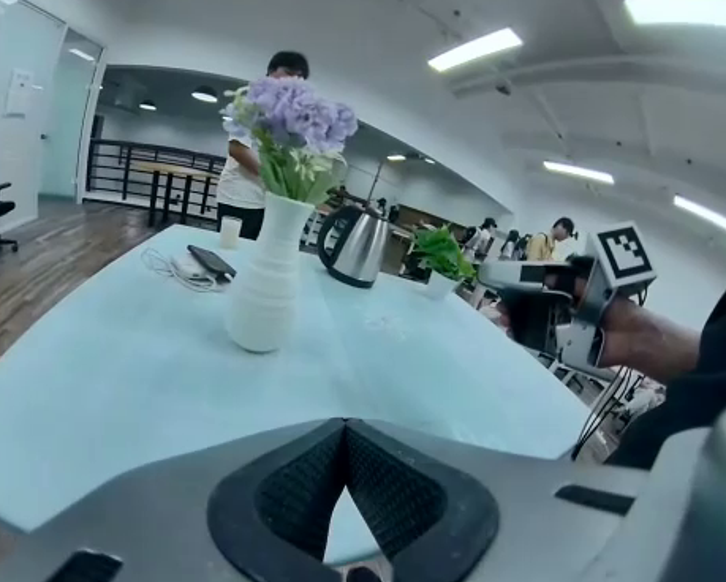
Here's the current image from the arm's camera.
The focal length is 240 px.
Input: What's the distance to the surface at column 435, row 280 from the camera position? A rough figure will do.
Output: 87 cm
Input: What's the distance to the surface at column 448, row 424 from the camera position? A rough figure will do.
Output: 31 cm
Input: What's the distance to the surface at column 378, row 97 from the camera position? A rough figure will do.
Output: 321 cm
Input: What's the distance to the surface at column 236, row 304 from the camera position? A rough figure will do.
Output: 25 cm
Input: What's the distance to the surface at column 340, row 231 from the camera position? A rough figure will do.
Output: 68 cm
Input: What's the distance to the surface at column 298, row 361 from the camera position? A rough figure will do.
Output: 31 cm
